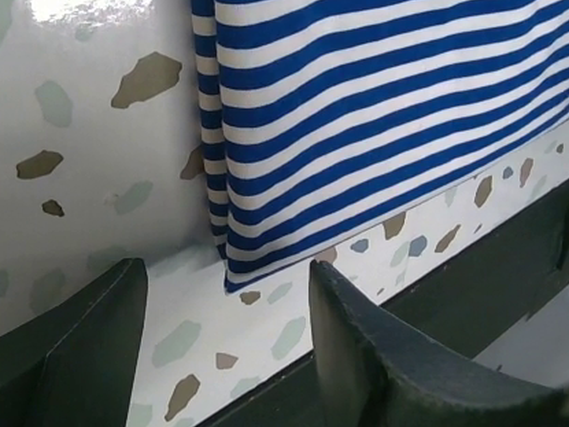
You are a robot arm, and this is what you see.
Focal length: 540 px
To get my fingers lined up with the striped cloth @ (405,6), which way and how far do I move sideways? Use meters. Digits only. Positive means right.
0.050
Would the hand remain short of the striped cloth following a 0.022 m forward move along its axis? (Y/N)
Y
